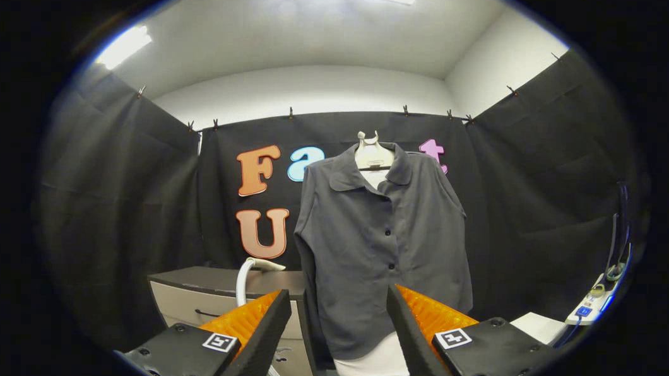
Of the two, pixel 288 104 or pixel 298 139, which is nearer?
pixel 298 139

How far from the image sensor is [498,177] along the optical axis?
109.8cm

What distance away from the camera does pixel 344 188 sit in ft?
1.808

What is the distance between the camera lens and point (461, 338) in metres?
0.052

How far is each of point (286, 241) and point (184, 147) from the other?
100.8cm

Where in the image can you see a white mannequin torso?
[372, 364]

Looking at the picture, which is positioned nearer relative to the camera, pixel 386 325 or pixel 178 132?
pixel 386 325

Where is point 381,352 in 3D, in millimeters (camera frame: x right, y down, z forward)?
(128, 509, 376)

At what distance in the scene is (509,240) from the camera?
936mm

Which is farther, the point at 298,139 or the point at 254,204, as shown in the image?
the point at 298,139

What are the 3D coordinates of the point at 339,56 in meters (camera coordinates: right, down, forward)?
(0.053, -1.867, 2.044)

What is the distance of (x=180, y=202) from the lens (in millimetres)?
984

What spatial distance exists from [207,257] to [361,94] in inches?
87.42

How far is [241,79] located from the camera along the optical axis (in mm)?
2005

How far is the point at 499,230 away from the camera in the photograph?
1034mm

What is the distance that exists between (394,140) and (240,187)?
41.38 inches

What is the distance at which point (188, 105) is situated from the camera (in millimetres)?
1857

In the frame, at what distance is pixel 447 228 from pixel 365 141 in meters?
0.389

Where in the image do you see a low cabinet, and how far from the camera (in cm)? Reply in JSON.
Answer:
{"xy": [208, 299], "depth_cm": 42.9}
